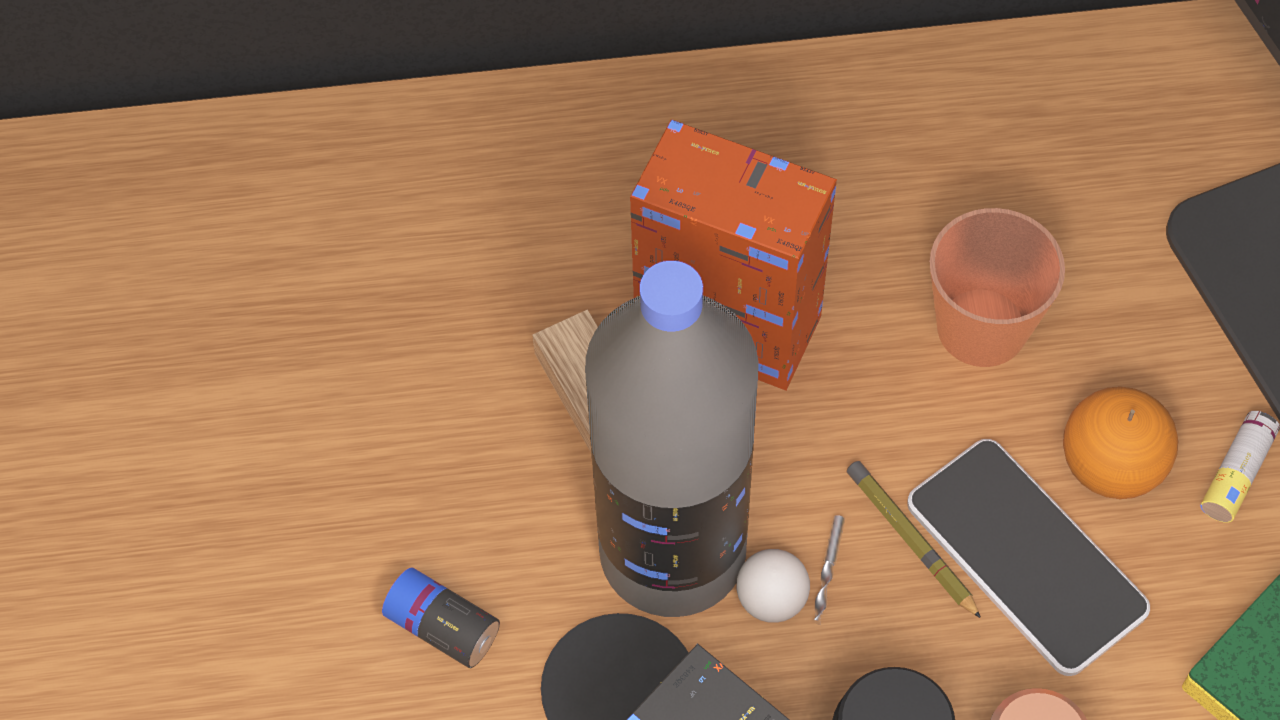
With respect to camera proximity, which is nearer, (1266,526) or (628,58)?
(1266,526)

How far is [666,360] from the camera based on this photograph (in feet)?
3.576

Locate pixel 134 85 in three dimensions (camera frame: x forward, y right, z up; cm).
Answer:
(151.0, -34.0, 18.5)

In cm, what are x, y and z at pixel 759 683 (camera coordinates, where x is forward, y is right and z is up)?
(130.2, 6.9, -18.8)

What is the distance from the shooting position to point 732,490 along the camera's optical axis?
1.199m

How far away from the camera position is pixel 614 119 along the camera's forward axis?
1490 millimetres

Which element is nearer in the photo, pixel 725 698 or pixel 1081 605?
pixel 725 698

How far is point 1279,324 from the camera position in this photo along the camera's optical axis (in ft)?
4.586

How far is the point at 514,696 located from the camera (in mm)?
1301

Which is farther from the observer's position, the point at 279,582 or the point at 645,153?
the point at 645,153

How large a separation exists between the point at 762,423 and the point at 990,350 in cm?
14.6

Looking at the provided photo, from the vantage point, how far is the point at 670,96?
149.8 centimetres

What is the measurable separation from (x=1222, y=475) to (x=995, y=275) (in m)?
0.187

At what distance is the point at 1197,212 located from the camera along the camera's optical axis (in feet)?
4.715

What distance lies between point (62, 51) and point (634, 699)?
0.573 metres

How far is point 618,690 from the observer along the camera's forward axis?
4.256 ft

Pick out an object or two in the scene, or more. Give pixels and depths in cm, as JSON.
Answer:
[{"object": "battery", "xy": [1240, 466], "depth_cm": 134.0}]

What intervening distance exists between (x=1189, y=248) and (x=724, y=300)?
0.316 metres
